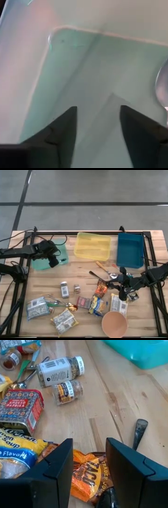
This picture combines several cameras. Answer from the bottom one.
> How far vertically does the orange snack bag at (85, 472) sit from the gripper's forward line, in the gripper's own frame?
Down: 0.086 m.
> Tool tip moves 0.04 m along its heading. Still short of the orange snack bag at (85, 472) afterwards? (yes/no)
Yes.
